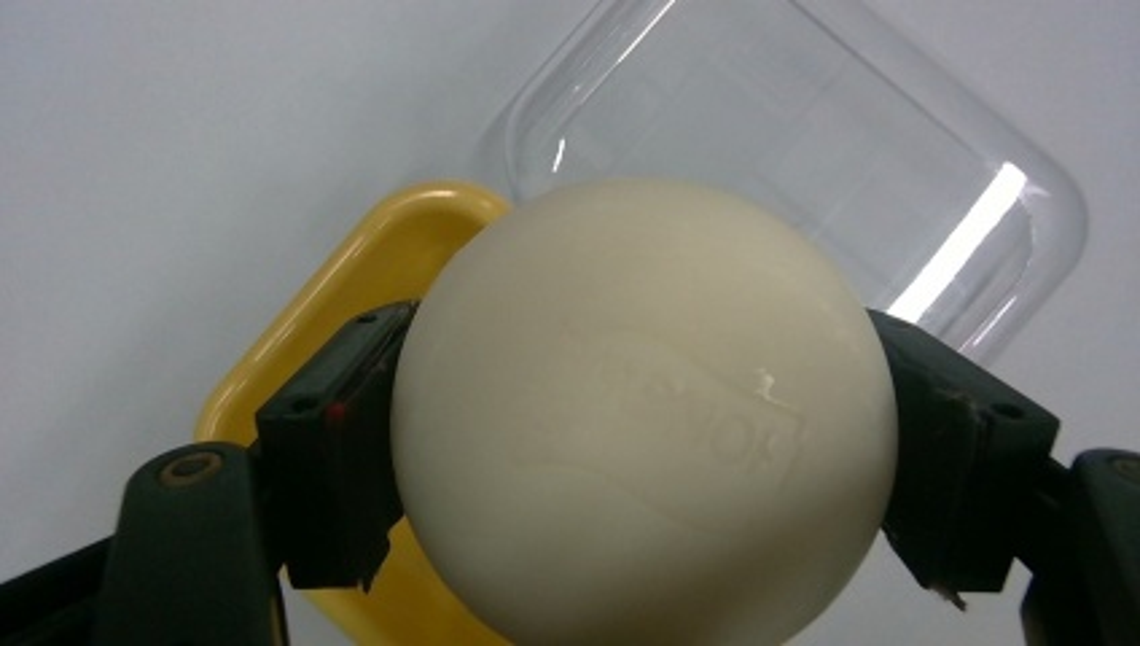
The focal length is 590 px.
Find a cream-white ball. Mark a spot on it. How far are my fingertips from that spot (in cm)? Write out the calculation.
Where the fingertips would meet: pixel (620, 362), depth ≈ 11.4 cm
Cream-white ball: pixel (643, 413), depth ≈ 6.7 cm
Forward = object depth - fingertip depth = 6.7 - 11.4 = -4.7 cm
Right of the fingertips ≈ -0.1 cm
Down from the fingertips ≈ 0.3 cm
Total distance = √(forward² + right² + down²) = √((-4.7)² + (-0.1)² + 0.3²) = 4.7 cm
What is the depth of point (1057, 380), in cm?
15.8
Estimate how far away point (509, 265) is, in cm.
7.4
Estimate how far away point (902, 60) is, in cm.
16.2
